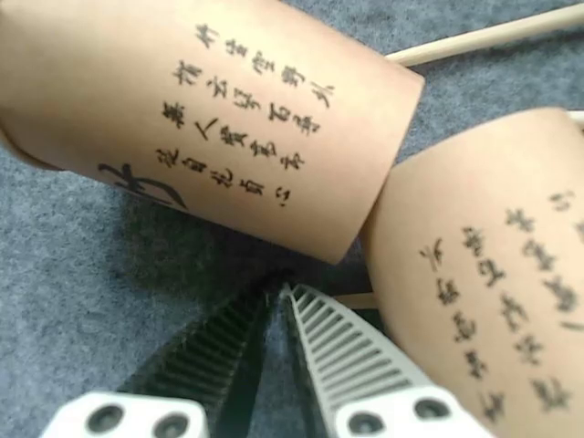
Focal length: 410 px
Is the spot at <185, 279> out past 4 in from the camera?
yes
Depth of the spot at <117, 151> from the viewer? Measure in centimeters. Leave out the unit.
8.4
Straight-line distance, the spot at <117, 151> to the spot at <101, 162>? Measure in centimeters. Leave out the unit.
0.6
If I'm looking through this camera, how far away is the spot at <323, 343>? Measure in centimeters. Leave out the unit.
9.3
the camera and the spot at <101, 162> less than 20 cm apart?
yes
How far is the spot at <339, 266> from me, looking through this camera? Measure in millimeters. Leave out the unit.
135
